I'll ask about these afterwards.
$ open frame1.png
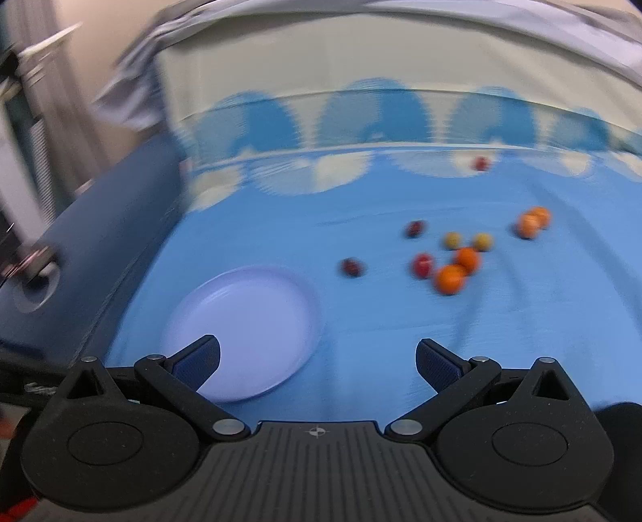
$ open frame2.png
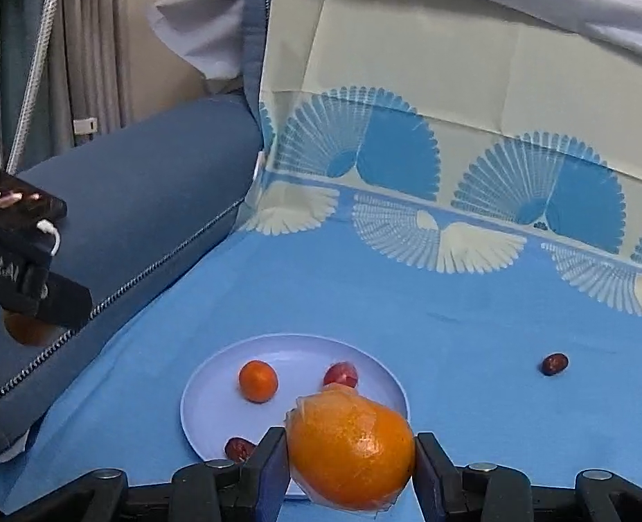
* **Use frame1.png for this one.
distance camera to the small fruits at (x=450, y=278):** 340mm
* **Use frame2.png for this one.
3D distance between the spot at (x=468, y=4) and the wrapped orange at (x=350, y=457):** 751mm
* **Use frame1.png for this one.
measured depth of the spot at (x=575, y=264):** 328mm
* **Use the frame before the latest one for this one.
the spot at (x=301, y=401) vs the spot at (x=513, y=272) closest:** The spot at (x=301, y=401)
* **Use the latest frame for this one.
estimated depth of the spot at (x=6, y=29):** 871mm
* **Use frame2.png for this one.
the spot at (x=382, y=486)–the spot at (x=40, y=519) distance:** 81mm
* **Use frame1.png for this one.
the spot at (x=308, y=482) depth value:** 41mm
